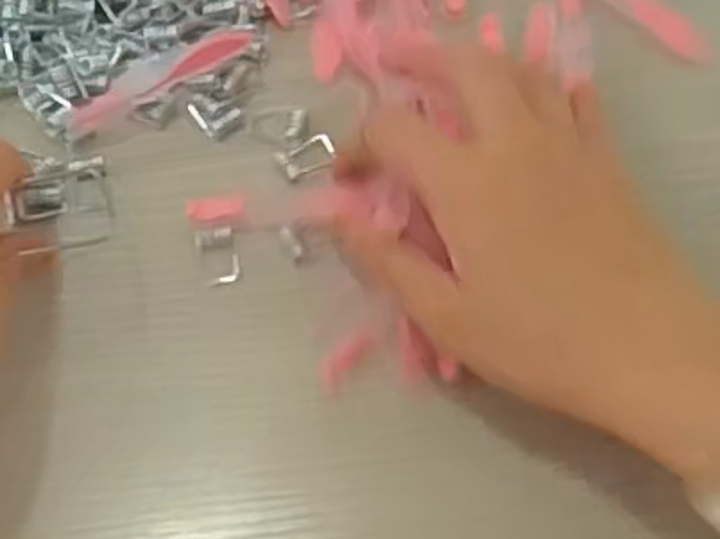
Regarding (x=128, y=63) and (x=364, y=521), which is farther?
(x=128, y=63)

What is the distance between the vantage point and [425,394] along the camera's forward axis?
0.346 meters

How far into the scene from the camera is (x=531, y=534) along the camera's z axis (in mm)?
328

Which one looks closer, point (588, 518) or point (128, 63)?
point (588, 518)

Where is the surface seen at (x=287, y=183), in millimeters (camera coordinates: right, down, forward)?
(-28, -33, 386)

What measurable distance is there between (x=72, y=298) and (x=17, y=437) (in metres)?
0.056

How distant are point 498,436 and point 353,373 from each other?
5.1 centimetres

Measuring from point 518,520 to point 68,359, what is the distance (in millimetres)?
161

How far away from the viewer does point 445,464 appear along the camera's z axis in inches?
13.20

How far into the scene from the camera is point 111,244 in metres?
0.369

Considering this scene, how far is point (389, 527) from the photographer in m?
0.322

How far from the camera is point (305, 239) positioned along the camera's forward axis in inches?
14.61

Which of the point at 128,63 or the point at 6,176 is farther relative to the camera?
the point at 128,63

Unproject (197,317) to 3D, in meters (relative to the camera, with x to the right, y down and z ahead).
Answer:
(-0.059, 0.018, 0.361)

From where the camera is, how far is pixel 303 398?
34.5 centimetres

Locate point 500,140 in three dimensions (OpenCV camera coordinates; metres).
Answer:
(0.044, -0.041, 0.329)

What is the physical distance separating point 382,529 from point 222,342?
3.35 inches

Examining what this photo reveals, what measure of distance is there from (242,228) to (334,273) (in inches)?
1.54

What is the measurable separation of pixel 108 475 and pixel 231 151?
5.43 inches

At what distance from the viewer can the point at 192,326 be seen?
35.9cm

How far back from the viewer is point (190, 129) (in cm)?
40.0
